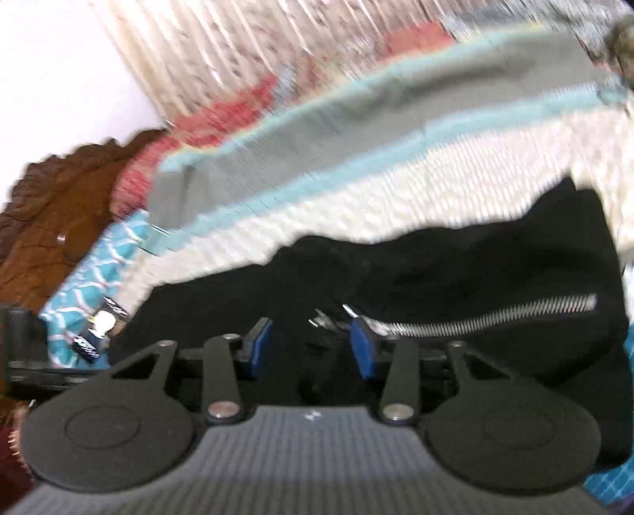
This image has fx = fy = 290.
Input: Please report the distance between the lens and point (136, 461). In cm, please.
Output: 3.5 centimeters
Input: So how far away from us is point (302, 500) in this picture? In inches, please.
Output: 1.3 inches
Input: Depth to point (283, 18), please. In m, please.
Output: 0.997 meters
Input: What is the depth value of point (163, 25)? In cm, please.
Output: 104.5 centimeters
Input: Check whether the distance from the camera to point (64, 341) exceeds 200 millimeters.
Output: yes
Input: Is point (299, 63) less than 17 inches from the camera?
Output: no
